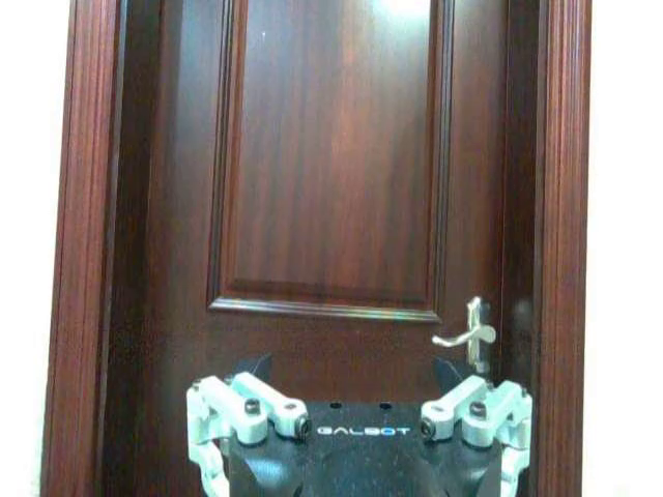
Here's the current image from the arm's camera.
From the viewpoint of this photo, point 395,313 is 635 mm away.
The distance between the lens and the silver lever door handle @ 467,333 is 593 mm.
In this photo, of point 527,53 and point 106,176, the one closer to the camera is point 106,176.
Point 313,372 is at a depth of 624 mm.
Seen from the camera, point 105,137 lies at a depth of 512 mm.
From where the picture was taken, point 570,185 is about 542 mm away.
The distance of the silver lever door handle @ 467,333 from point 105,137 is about 639 mm.
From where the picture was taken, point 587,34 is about 549 mm away.
